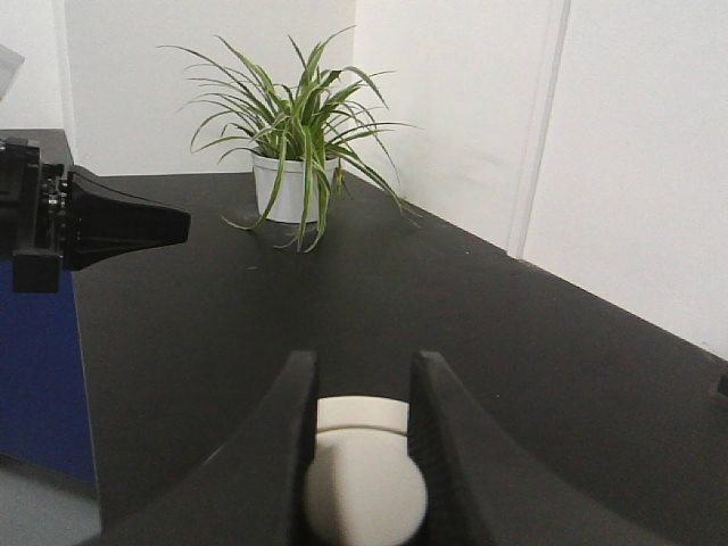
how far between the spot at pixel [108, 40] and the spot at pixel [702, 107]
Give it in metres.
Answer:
1.201 metres
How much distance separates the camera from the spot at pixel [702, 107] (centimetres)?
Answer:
73.6 centimetres
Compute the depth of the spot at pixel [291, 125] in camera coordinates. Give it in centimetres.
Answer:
106.3 centimetres
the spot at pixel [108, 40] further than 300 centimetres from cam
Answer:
nope
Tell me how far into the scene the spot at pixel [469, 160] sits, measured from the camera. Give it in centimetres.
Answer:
117.9 centimetres
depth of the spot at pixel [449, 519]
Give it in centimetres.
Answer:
7.8 centimetres
